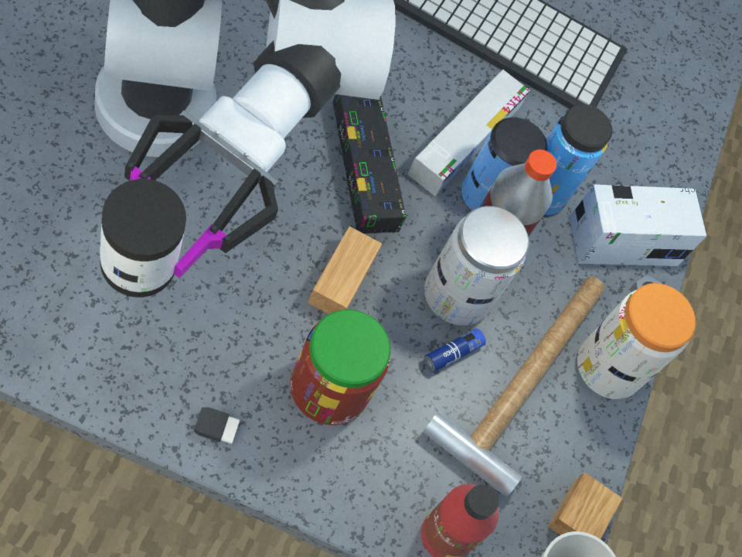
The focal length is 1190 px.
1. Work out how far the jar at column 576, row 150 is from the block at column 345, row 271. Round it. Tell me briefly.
It comes to 1 ft.
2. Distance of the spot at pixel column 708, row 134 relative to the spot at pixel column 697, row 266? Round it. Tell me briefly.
About 3 ft, straight-line.
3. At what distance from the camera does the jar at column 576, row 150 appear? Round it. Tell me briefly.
Approximately 4 ft.
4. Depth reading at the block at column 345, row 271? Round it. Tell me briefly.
It's roughly 4 ft from the lens.
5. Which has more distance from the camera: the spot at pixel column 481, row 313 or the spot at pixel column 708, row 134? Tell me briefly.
That's the spot at pixel column 708, row 134.
